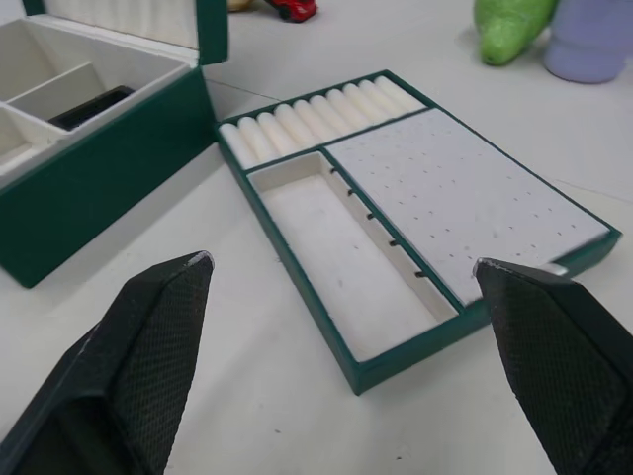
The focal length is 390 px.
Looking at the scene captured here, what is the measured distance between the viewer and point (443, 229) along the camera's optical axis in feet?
0.671

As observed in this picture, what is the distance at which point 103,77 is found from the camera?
333 millimetres

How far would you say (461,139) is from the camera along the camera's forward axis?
255 millimetres

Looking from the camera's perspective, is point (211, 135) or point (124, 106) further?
point (211, 135)

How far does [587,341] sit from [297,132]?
0.236 meters

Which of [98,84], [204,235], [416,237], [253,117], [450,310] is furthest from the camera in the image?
[98,84]

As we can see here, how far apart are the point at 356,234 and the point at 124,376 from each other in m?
0.183

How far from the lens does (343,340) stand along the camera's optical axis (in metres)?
0.167

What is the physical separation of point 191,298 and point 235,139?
201 mm

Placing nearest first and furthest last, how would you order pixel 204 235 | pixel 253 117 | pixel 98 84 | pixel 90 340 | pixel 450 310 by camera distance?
pixel 90 340 < pixel 450 310 < pixel 204 235 < pixel 253 117 < pixel 98 84

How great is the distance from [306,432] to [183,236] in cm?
13.8

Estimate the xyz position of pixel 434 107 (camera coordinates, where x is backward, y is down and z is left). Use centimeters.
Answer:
(-28.4, -9.5, -8.8)

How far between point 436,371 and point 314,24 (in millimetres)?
410

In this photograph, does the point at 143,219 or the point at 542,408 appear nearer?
the point at 542,408

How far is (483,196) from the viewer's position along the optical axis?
0.718 ft

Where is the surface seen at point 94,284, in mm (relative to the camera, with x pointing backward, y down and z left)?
(-219, 27, 125)

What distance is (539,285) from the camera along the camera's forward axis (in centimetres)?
7.6

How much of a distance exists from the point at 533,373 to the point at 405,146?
19.7 cm

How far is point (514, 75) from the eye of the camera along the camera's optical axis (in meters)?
0.352

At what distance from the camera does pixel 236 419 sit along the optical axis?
0.546ft

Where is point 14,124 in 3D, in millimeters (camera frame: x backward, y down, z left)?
(-293, -86, 230)

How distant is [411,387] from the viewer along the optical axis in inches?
6.79

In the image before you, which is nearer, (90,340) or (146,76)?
(90,340)
